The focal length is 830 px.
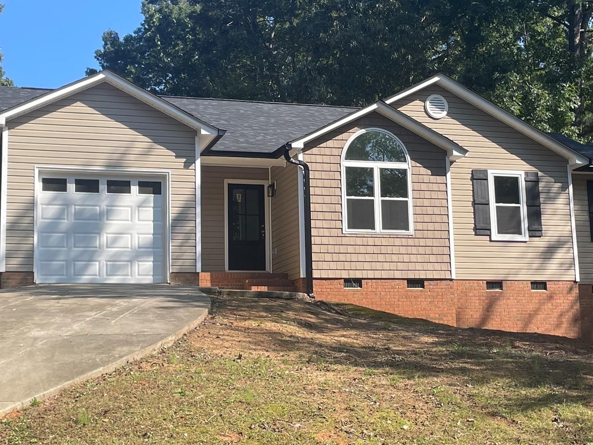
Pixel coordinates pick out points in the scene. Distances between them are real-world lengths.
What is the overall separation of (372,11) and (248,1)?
23.7 feet

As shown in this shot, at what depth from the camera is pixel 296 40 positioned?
121ft

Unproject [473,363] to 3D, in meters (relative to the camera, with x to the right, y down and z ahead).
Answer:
(2.23, 1.77, 10.44)

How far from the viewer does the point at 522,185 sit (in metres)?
18.7

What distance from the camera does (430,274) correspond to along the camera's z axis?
17567mm

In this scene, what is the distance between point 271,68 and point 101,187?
23.5 m

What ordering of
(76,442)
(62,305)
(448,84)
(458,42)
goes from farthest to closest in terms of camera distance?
(458,42) → (448,84) → (62,305) → (76,442)

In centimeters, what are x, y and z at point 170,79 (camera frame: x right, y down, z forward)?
(-666, -755, 4422)

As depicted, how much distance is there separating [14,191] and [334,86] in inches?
813

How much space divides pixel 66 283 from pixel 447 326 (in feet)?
23.3

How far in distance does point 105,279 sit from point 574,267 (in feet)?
34.0

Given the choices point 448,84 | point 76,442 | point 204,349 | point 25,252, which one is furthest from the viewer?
point 448,84

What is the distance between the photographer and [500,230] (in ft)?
60.5

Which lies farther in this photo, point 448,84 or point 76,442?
point 448,84

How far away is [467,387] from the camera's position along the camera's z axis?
9.23 metres

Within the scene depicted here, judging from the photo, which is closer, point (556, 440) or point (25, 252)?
point (556, 440)

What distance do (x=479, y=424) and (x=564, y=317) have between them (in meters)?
11.3

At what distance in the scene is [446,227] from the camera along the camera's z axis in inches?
702

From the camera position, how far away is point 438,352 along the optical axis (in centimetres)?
1112

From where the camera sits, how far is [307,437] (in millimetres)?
7494

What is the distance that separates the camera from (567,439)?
7.89m

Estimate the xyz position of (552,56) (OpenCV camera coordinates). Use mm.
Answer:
(9766, -6336, 31298)

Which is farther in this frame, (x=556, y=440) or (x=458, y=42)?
(x=458, y=42)
